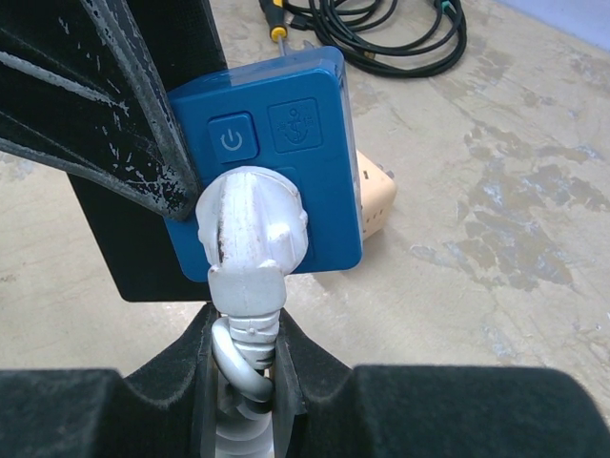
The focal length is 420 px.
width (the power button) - 1.2 cm.
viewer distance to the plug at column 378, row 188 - 28.9 cm.
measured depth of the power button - 11.1 cm.
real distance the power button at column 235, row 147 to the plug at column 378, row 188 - 20.1 cm.
